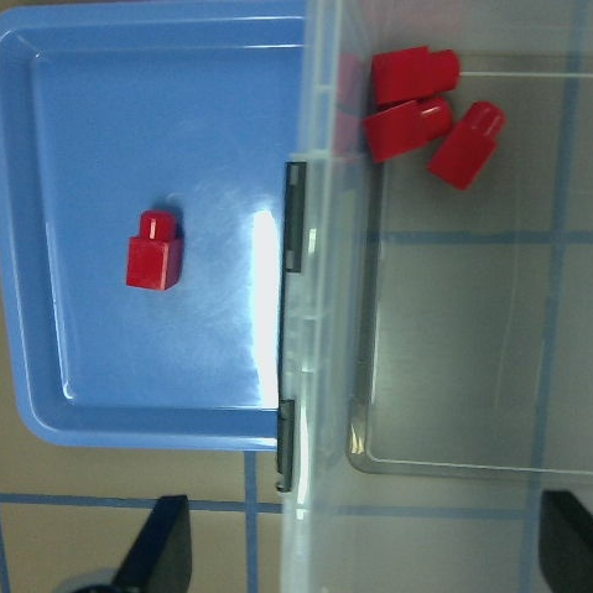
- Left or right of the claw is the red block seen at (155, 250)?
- Left
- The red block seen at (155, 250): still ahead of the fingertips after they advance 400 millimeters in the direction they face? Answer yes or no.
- No
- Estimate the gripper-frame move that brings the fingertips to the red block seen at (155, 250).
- 134 millimeters left, 63 millimeters up, 274 millimeters forward
